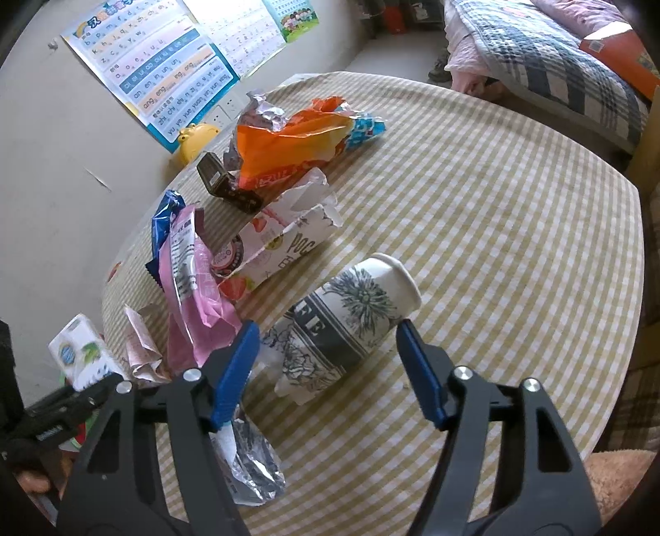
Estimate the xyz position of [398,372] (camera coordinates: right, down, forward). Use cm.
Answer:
(3.8, 6.2, 12.4)

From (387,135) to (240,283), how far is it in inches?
6.94

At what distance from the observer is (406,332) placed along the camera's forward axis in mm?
99

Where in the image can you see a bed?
(557, 62)

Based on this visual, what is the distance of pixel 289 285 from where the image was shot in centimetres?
17.4

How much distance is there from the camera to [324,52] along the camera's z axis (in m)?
1.075

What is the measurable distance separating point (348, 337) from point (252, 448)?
90 mm

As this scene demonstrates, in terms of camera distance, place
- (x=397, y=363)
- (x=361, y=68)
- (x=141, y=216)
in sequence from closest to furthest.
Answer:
(x=397, y=363)
(x=141, y=216)
(x=361, y=68)

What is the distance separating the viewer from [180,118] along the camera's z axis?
578 millimetres

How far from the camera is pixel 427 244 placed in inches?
5.93

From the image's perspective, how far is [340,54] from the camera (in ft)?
3.956

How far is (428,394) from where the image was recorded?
0.071 metres

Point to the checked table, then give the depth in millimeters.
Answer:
(516, 206), 135 millimeters

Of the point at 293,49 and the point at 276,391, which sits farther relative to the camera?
the point at 293,49

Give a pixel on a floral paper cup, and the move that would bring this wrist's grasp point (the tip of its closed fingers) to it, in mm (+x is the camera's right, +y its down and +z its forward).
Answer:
(347, 326), offset (7, -9, -28)

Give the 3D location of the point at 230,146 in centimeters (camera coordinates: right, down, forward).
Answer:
(-9.4, -10.8, 21.5)

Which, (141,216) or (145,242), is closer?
(145,242)

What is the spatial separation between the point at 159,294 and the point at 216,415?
226 millimetres

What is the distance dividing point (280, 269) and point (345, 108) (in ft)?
0.468

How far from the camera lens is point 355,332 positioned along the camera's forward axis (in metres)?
0.101
